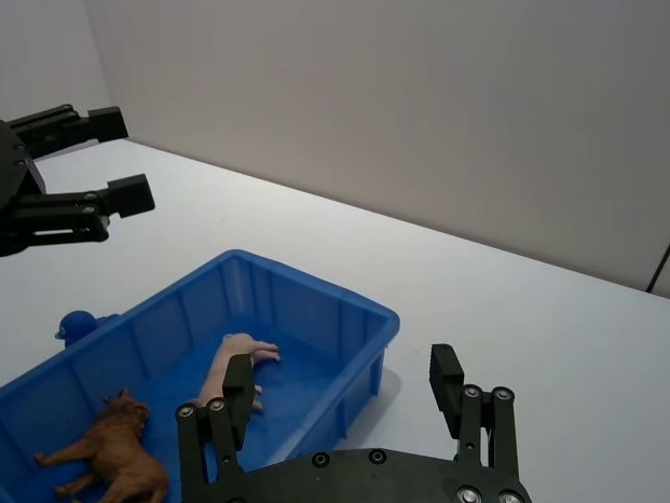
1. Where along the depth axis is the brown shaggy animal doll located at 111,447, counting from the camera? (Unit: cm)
About 26.7 cm
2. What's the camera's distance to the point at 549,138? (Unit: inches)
About 17.9 in
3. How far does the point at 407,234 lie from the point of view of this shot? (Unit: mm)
About 561 mm
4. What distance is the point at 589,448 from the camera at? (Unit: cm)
About 31.0 cm
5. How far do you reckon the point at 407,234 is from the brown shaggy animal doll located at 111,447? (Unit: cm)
About 40.5 cm
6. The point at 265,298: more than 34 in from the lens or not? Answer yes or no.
No
